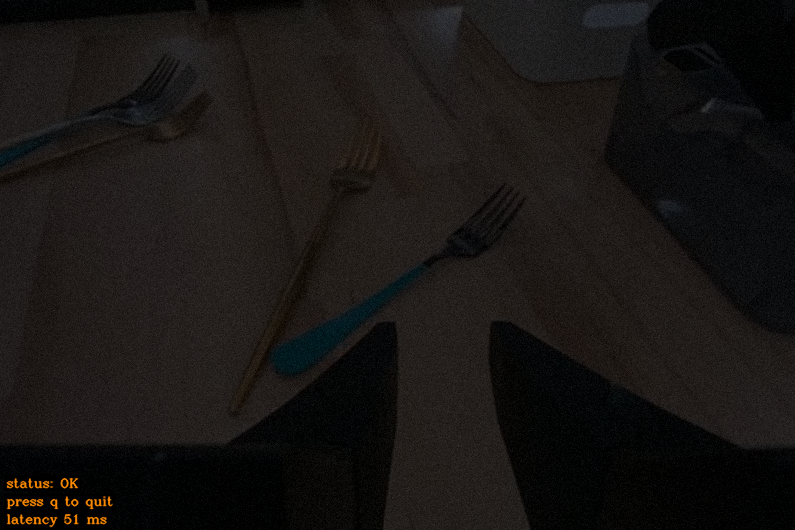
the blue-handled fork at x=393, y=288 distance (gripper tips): 16.2 cm
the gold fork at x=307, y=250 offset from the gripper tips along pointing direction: 17.2 cm
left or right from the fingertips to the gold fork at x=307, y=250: Left
